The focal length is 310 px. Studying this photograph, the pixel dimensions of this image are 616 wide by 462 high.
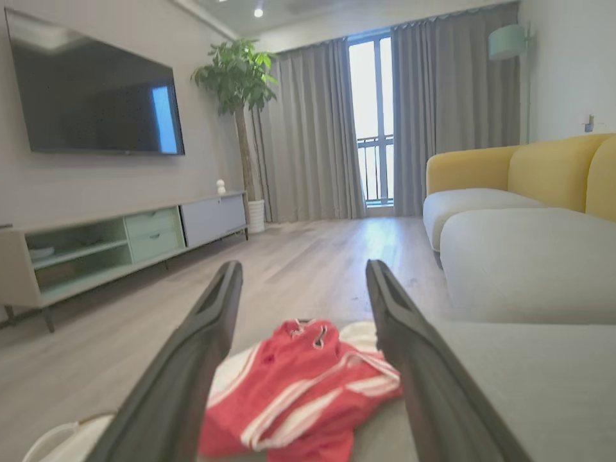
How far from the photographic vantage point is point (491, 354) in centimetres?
37.6

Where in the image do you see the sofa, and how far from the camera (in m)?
[564,269], 0.676 m

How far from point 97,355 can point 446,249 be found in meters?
1.529

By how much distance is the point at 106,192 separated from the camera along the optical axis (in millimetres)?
2123

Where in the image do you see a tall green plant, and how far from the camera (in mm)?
[237,77], 3154 mm

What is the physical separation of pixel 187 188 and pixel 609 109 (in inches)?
119.91

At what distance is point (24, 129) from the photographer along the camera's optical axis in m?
1.666

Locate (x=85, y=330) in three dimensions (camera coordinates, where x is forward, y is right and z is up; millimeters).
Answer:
(1462, -1085, -486)

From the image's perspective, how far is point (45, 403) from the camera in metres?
0.958

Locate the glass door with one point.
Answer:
[369, 122]

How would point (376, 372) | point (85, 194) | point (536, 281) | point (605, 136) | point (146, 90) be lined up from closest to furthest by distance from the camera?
point (376, 372) < point (536, 281) < point (605, 136) < point (85, 194) < point (146, 90)

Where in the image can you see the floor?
(308, 256)

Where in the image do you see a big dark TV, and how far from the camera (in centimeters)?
[96, 96], 198.7 centimeters

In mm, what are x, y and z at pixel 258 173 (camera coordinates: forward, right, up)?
(4218, -658, 767)

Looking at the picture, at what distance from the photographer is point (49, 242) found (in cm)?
166.1

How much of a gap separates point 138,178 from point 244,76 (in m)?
1.515

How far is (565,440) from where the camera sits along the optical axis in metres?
0.246

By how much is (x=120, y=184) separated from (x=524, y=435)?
2558 millimetres

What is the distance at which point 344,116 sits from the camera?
149.01 inches

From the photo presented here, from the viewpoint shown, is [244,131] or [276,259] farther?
[244,131]

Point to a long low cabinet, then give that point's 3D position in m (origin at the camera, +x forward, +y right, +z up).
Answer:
[110, 246], at (1.765, -1.141, -0.090)

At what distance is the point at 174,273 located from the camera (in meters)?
2.269

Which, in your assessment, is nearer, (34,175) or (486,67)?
(34,175)
